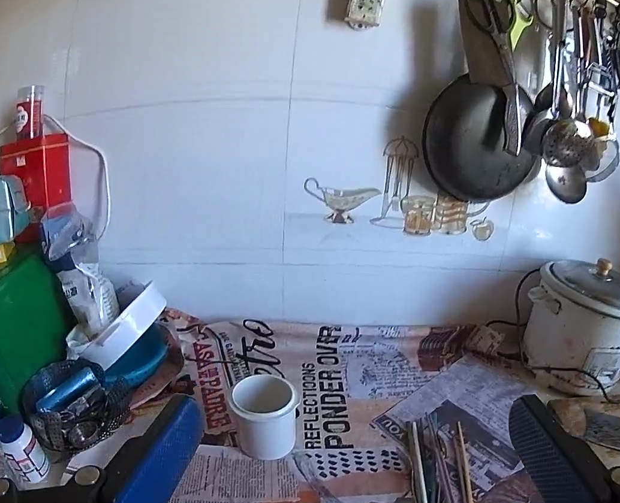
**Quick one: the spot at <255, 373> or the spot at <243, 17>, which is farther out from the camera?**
The spot at <255, 373>.

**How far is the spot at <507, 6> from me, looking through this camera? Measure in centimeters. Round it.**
Approximately 45 centimeters.

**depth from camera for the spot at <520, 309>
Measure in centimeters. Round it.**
Approximately 72 centimeters.

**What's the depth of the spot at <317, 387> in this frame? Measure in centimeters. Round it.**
Approximately 61 centimeters.

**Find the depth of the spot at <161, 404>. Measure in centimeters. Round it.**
Approximately 54 centimeters.

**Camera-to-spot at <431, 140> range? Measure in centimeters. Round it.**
Approximately 56 centimeters.

